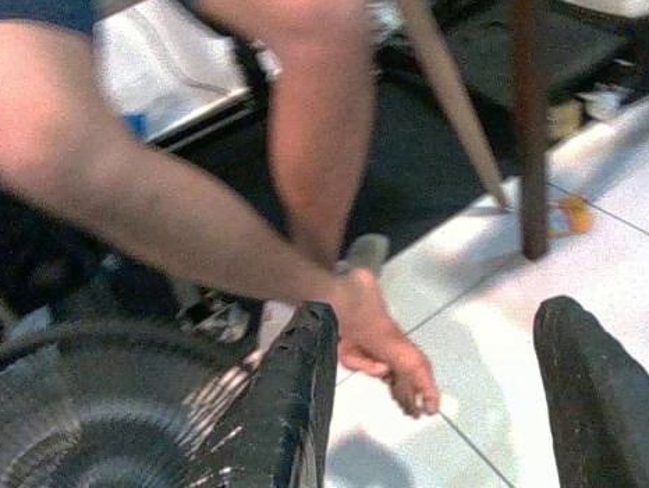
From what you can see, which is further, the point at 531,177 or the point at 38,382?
the point at 531,177

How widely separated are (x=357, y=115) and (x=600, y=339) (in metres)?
0.563

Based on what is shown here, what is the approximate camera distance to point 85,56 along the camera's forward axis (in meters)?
0.520

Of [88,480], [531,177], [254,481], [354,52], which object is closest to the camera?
[254,481]

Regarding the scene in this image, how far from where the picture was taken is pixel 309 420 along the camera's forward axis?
7.6 centimetres

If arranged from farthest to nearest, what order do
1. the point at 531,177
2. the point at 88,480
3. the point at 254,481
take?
the point at 531,177 → the point at 88,480 → the point at 254,481

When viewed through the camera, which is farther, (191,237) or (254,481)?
(191,237)

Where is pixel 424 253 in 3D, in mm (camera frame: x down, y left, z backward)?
(18, -202, -1142)

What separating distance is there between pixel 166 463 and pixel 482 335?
25.07 inches

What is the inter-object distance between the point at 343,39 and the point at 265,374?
0.532 metres

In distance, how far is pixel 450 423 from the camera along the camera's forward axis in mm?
874

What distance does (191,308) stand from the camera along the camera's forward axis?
44.02 inches

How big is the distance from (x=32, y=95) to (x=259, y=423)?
487mm

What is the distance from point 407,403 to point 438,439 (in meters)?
0.274

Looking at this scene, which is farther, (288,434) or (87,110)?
(87,110)

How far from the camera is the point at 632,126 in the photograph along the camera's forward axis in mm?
1206

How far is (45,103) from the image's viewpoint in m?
0.483

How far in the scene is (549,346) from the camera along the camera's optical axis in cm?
9.3

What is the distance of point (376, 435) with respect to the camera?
90.2 centimetres

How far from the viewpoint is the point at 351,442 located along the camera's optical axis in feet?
2.971

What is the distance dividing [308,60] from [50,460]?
43.0 cm

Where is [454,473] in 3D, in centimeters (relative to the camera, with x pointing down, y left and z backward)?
(33.9, -19.2, -81.6)

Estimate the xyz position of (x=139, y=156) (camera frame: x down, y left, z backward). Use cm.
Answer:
(-7.9, 16.6, -53.2)
